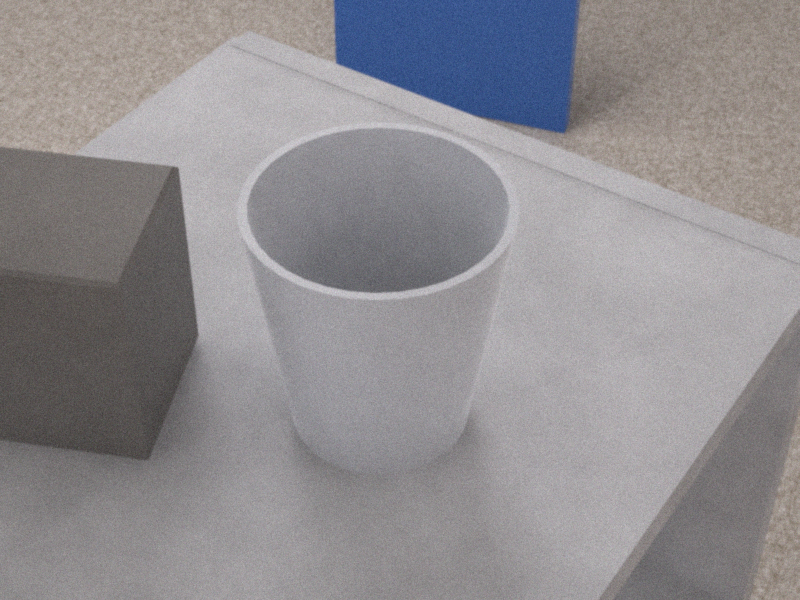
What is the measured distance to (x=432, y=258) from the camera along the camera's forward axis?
515 mm

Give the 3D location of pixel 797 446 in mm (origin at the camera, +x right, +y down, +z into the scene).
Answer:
(576, 212, 2218)

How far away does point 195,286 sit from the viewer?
569mm

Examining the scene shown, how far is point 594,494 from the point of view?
0.495 meters

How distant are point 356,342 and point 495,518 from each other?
8.2 centimetres

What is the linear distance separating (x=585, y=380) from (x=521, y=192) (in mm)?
107

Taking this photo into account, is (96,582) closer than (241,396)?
Yes

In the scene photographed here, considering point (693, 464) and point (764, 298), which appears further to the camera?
point (764, 298)

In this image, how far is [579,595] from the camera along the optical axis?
0.465 meters

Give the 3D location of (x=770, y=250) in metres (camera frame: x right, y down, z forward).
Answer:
(0.141, -0.019, 0.585)

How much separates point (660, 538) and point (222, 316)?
0.268 m

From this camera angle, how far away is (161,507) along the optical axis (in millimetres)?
491

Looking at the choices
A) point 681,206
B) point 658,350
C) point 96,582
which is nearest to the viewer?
point 96,582

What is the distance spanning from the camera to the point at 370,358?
453 mm

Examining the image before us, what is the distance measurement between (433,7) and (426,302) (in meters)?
2.319

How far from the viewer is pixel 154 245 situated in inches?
18.94

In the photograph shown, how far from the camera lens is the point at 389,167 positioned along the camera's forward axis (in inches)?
19.73
